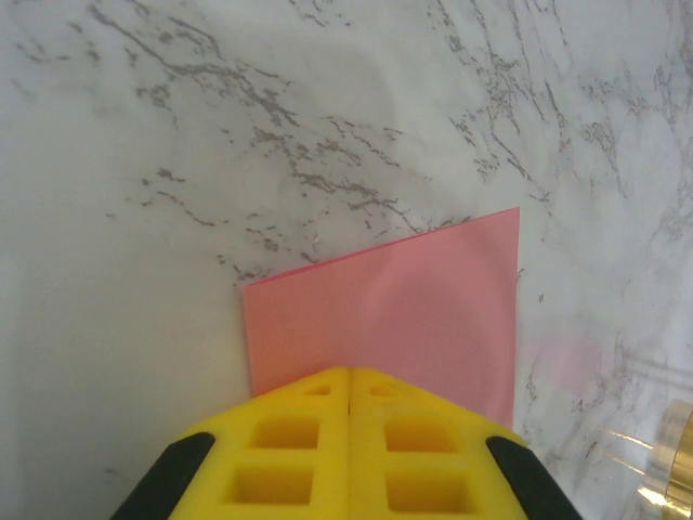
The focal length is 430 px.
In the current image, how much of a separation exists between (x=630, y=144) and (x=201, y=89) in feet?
0.667

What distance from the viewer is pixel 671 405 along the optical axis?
0.368 meters

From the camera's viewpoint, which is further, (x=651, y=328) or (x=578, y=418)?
(x=651, y=328)

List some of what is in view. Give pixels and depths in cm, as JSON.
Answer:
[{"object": "flat pink panel", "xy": [401, 309], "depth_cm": 10.3}]

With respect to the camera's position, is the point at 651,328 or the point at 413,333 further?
the point at 651,328

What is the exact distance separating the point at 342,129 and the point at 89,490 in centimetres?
7.4

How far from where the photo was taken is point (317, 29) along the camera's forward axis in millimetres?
77

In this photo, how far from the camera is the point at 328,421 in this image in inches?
2.67

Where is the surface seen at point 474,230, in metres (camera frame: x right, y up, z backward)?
(0.037, 0.008, -0.120)

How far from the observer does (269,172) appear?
7.4 cm

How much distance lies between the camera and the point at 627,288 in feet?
0.743

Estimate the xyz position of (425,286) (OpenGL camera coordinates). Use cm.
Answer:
(2.0, -0.7, -10.8)

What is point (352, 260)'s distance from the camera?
0.297ft

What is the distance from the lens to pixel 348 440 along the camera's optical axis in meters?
0.063

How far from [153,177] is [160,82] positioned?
14mm

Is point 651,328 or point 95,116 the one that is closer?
point 95,116

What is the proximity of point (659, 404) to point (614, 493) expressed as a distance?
0.321 ft

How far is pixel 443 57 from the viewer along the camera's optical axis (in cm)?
10.0
